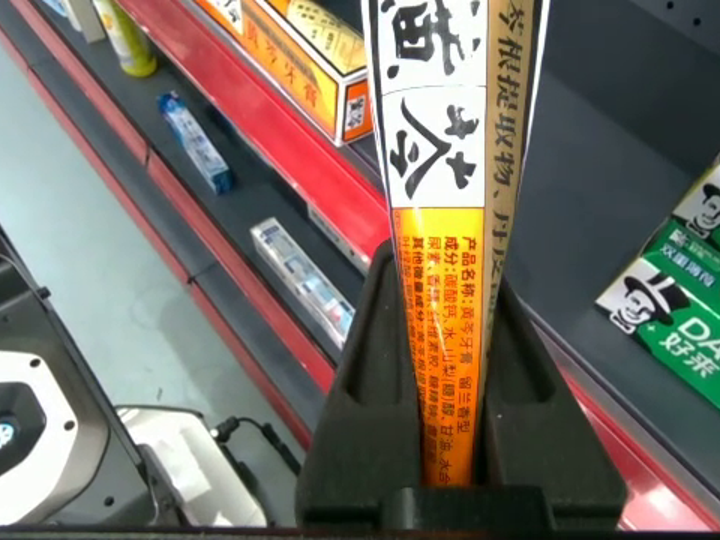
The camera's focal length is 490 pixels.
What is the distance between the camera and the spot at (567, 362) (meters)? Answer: Approx. 0.225 m
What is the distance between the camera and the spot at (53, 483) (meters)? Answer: Approx. 0.339 m
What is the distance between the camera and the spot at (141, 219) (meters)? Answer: Approx. 1.171 m
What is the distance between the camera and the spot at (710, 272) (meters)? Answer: Approx. 0.192 m
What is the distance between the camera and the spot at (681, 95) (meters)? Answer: Approx. 0.318 m
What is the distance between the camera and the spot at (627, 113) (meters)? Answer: Approx. 0.311 m
